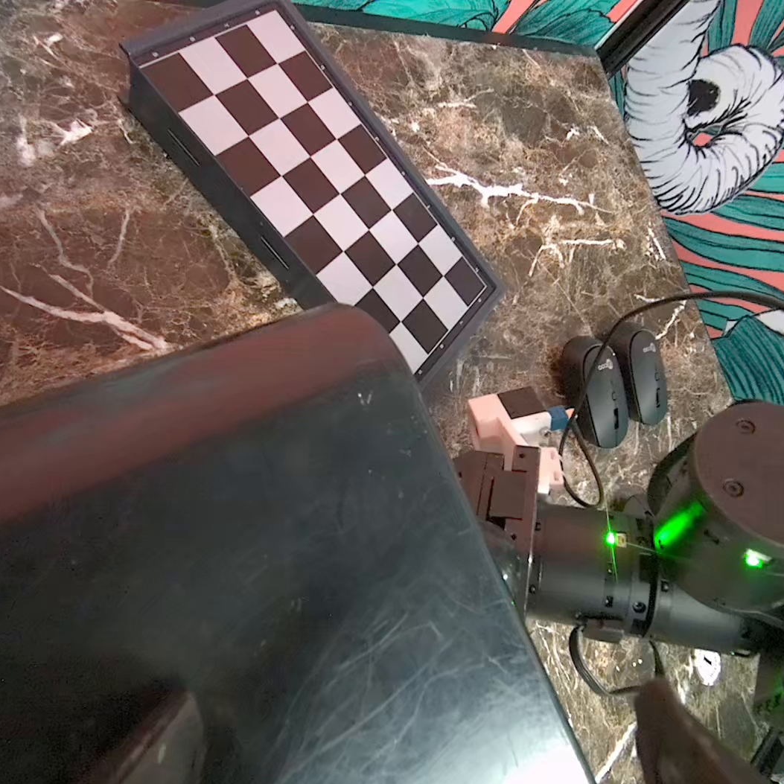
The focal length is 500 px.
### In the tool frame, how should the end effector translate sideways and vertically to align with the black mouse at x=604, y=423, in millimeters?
164 millimeters to the right, 100 millimeters down

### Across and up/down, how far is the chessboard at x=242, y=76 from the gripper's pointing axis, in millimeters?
105 millimeters to the left, 132 millimeters up

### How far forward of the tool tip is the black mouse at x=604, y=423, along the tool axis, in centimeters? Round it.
about 33 centimeters

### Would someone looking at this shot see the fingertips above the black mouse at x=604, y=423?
no

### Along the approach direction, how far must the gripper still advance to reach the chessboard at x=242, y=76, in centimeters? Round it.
about 30 centimeters

